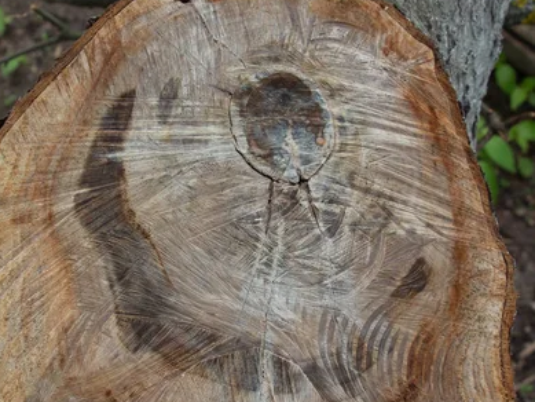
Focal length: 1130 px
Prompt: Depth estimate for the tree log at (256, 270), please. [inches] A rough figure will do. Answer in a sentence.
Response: The tree log at (256, 270) has a depth from the camera of 24 in.

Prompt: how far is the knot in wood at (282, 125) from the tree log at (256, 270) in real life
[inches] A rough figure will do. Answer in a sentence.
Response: The straight-line distance between the tree log at (256, 270) and the knot in wood at (282, 125) is 3 in.

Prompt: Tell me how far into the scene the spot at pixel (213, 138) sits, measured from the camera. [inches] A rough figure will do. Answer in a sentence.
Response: Seen from the camera, the spot at pixel (213, 138) lies at a depth of 25 in.

